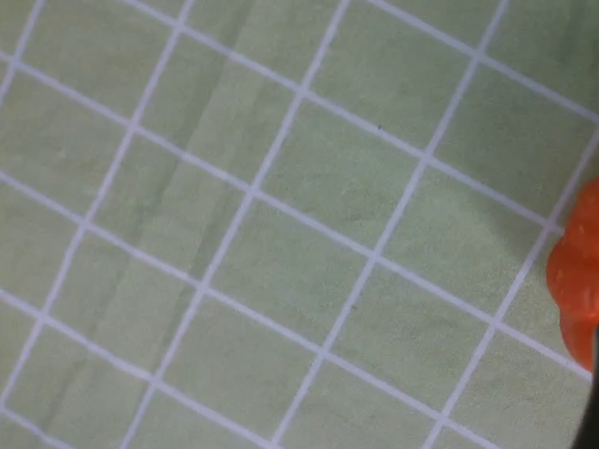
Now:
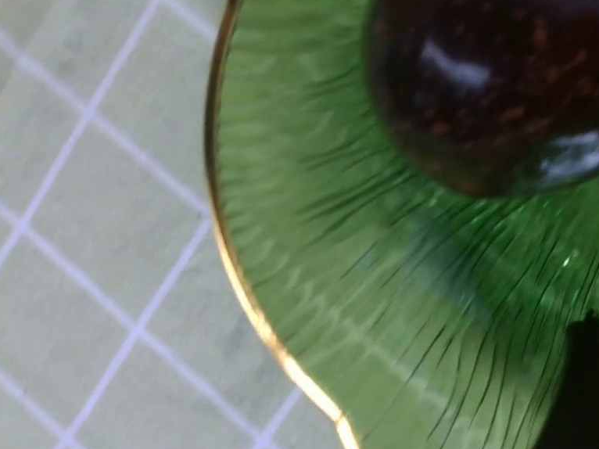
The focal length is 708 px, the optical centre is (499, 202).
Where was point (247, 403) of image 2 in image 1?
[583, 101]
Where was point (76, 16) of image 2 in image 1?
out of view
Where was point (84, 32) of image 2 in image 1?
out of view
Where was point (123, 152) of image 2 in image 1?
out of view
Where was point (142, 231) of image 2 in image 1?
out of view
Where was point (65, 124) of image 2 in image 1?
out of view
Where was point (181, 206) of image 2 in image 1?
out of view
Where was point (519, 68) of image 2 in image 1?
out of view
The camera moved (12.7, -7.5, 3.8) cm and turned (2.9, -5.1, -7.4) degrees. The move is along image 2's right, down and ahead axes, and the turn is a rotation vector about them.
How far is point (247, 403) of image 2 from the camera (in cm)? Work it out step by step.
Same point in image 1: (583, 101)
Lens distortion: small
Corrected for the turn = (583, 101) rotated by (-2.9, 5.1, 7.4) degrees = (657, 152)
Shift in x = 657 − 247 = 410 px
Pixels from centre = 657 − 499 = 158 px
Depth = (focal length × move right − pixels from centre × move ahead) ÷ shift = (708 × 12.7 − 158 × 3.8) ÷ 410 = (8991.6 − 600.4) ÷ 410 = 8391.2 ÷ 410 = 20.5 cm
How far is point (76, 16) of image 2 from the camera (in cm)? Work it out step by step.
Same point in image 1: out of view, so can't triangulate
Depth ≈ 20.7 cm
